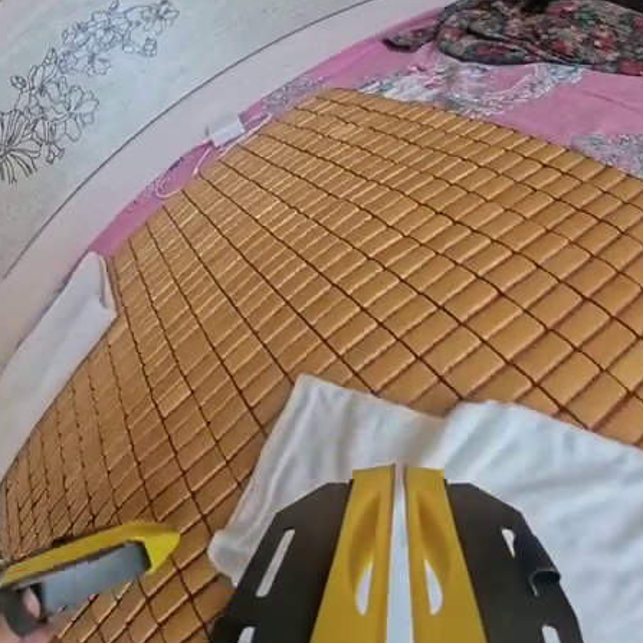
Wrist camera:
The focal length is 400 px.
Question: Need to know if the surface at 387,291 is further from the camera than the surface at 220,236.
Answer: no

